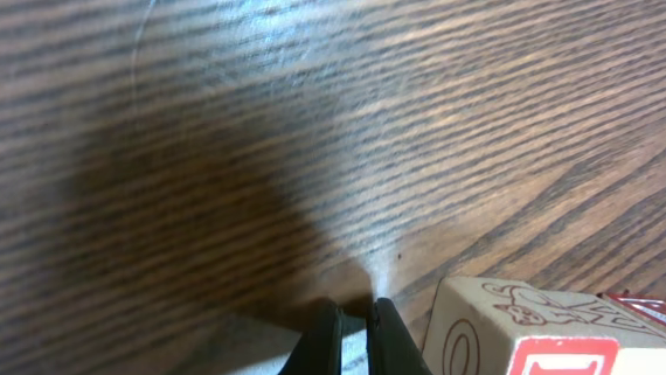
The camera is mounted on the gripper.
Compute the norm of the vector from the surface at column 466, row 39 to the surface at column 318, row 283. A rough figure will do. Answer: 71 millimetres
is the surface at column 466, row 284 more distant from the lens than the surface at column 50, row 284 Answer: yes
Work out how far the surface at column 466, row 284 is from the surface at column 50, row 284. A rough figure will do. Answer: 97 millimetres
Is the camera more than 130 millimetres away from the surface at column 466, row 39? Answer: no
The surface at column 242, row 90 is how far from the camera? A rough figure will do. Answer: 82 millimetres
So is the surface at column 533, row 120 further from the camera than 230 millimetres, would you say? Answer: no
